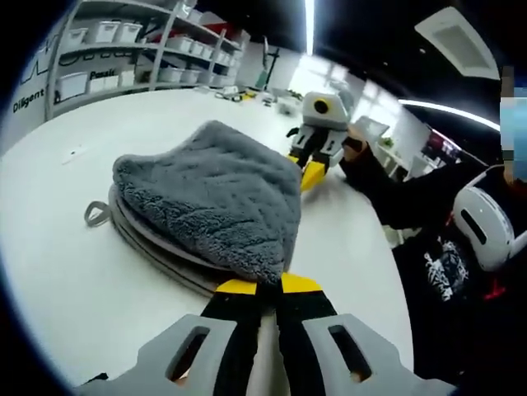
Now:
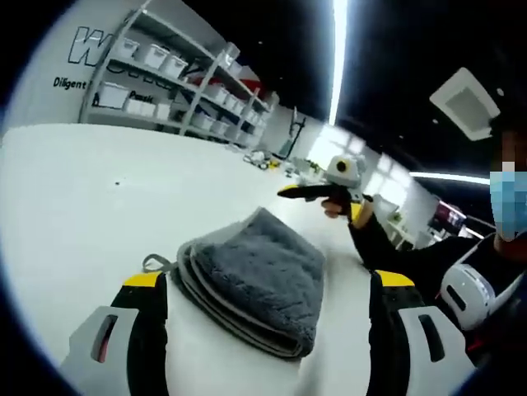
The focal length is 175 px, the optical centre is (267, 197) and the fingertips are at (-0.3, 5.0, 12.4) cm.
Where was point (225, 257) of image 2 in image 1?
[150, 176]
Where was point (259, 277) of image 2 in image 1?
[192, 192]
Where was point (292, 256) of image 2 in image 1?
[249, 165]
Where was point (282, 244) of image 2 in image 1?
[236, 154]
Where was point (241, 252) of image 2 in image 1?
[175, 168]
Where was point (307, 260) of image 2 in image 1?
[271, 169]
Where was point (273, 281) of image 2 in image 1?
[212, 195]
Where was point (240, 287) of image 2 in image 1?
[155, 204]
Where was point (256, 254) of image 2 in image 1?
[195, 167]
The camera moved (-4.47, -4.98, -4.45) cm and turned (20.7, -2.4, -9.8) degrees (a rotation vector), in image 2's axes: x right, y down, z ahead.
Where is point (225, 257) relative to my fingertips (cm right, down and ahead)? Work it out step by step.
Same point in image 1: (150, 176)
Lens distortion: too large to triangulate
Depth by eye: about 16.2 cm
Right of the camera: about -4.1 cm
Down from the camera: about 5.9 cm
From the fingertips = (right, down, depth) - fingertips = (-4.1, 5.9, 16.2) - (-0.3, 5.0, 12.4) = (-3.8, 0.9, 3.8) cm
Between the fingers? no
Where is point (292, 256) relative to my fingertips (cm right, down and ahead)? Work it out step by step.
Same point in image 1: (249, 165)
Lens distortion: small
Corrected for the turn = (249, 165) rotated by (-20.7, 2.4, 9.8) degrees = (257, 227)
Disparity in x = 257 - 292 = -35 px
Pixels from centre = 257 - 267 = -10 px
Depth = (focal length * move right - pixels from centre * move ahead) / disparity = (175 * (-4.47) - (-10) * (-4.45)) / (-35) = (-782.25 - 44.5) / (-35) = -826.75 / (-35) = 23.6 cm
Right of the camera: about 3.6 cm
Down from the camera: about 8.3 cm
From the fingertips = (right, down, depth) - fingertips = (3.6, 8.3, 23.6) - (-0.3, 5.0, 12.4) = (3.9, 3.3, 11.2) cm
Between the fingers? no
